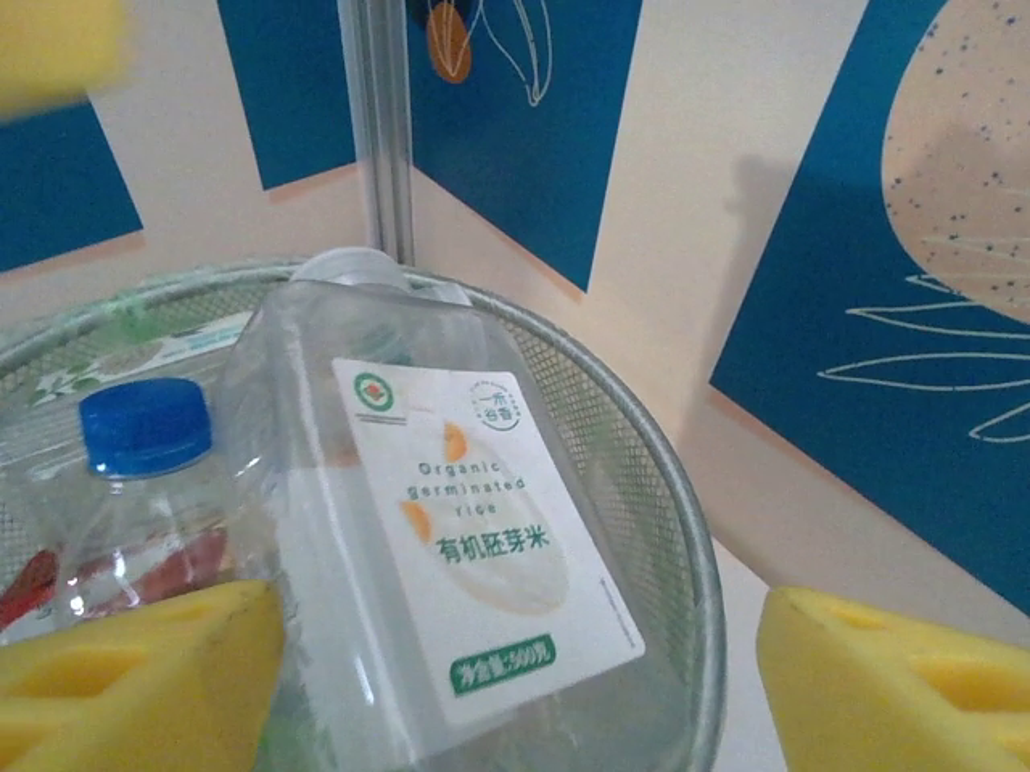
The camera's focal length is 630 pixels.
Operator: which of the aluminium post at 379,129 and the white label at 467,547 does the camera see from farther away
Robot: The aluminium post
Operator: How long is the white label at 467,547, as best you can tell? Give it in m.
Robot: 0.086 m
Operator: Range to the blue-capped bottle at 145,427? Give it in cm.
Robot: 16.1 cm
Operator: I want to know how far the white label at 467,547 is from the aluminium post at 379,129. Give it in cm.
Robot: 54.9 cm
